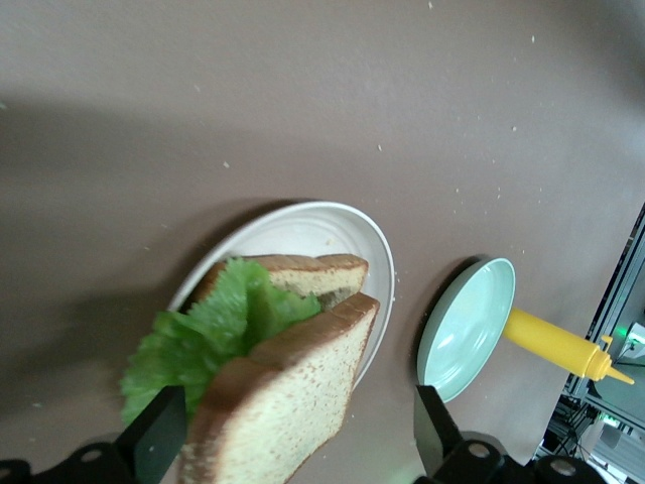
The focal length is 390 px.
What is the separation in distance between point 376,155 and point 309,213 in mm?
82

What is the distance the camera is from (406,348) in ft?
1.456

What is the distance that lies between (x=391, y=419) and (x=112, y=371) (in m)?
0.359

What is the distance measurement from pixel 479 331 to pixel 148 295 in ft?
1.543

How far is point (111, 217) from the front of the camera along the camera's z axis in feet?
0.626

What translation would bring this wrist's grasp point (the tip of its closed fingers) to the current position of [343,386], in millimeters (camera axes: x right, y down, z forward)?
(20, 17, 56)

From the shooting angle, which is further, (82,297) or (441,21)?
(441,21)

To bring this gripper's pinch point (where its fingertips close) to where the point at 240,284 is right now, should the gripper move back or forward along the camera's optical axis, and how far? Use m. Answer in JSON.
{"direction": "forward", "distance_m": 0.053}

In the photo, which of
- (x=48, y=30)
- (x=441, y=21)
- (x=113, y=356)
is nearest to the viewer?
(x=48, y=30)

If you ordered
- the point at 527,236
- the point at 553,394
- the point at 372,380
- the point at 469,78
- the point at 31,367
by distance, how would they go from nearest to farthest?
1. the point at 31,367
2. the point at 469,78
3. the point at 372,380
4. the point at 527,236
5. the point at 553,394

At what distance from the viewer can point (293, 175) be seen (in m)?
0.257

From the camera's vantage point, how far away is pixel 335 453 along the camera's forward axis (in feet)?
1.353

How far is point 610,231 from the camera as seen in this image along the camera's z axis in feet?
3.240

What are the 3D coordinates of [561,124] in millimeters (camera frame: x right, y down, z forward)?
(324, -167, 532)

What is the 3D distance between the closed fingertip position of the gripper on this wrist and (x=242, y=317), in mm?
66

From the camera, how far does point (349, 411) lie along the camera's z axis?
0.403 m

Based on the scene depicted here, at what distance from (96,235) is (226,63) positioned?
11.0cm

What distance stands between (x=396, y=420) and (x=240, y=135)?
412 mm

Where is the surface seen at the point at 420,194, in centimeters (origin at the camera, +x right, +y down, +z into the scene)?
(8.8, -4.8, 36.1)

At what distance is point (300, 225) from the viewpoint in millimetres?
266

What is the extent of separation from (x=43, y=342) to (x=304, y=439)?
137 millimetres

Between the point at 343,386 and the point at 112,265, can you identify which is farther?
the point at 343,386

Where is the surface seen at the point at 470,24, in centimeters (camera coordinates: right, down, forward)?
(12.2, -18.8, 32.8)

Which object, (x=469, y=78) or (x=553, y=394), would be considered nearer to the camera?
(x=469, y=78)

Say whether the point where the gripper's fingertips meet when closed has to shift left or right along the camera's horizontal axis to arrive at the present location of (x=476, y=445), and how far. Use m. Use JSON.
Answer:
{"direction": "right", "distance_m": 0.051}

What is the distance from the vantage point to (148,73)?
18.1cm

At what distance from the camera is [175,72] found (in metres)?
0.189
